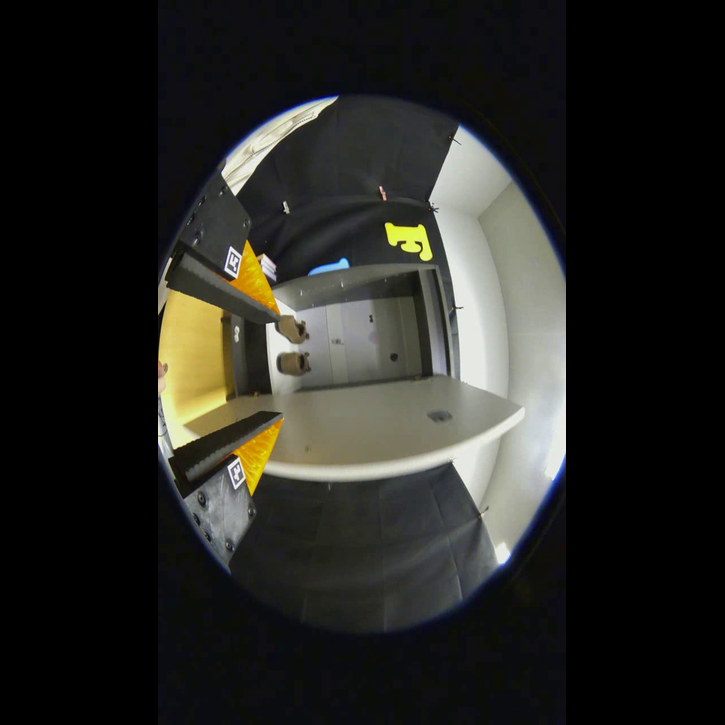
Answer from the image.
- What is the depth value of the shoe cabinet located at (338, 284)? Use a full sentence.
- From the lens, the shoe cabinet located at (338, 284) is about 20.9 inches away.
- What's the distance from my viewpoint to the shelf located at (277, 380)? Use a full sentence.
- Seen from the camera, the shelf located at (277, 380) lies at a depth of 20.7 inches.
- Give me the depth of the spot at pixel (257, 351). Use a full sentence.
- The spot at pixel (257, 351) has a depth from the camera of 26.1 inches.
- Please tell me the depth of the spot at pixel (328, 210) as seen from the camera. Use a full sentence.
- From the lens, the spot at pixel (328, 210) is about 28.6 inches away.
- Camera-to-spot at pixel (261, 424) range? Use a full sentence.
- Looking through the camera, the spot at pixel (261, 424) is about 4.2 inches away.
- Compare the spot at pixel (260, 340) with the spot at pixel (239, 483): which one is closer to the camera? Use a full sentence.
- Of the spot at pixel (260, 340) and the spot at pixel (239, 483), the camera is closer to the spot at pixel (239, 483).
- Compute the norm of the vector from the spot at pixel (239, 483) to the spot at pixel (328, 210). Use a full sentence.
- The segment joining the spot at pixel (239, 483) and the spot at pixel (328, 210) has a length of 44.3 inches.
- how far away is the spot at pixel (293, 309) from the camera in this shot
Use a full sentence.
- The estimated depth of the spot at pixel (293, 309) from the camera is 28.2 inches.
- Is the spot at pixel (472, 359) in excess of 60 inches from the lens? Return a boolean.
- false
